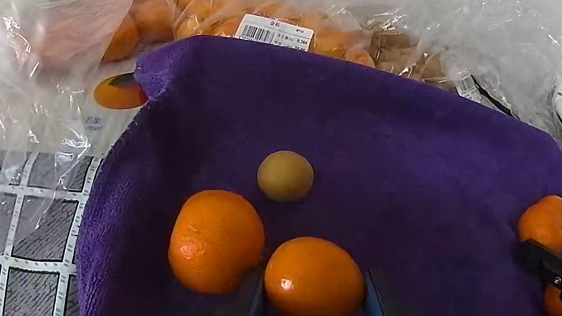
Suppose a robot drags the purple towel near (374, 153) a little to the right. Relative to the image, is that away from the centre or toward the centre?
away from the centre
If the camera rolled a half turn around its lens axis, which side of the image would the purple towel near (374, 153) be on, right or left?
left
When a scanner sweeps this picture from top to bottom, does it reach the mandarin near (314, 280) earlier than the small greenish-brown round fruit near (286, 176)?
no
